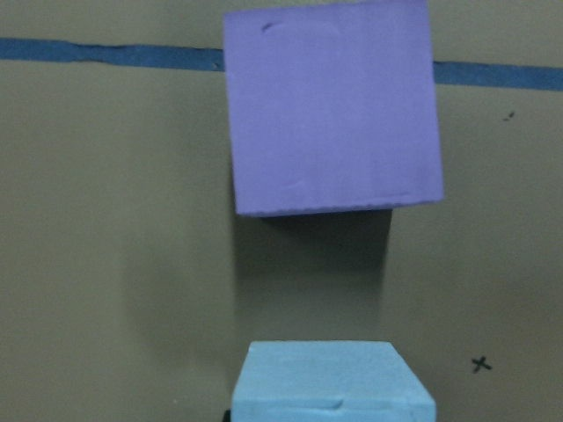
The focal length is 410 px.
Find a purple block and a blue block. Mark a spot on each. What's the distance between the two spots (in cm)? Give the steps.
Purple block: at (331, 81), depth ≈ 11.6 cm
Blue block: at (292, 381), depth ≈ 12.7 cm
Gap in the image plane ≈ 9.1 cm
Depth gap = 12.7 − 11.6 = 1.1 cm
Straight-line distance = √(gap in the image plane² + depth gap²) = √(9.1² + 1.1²) = 9.2 cm
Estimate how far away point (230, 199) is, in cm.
17.5
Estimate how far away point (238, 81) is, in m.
0.117
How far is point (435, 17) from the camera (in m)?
0.176
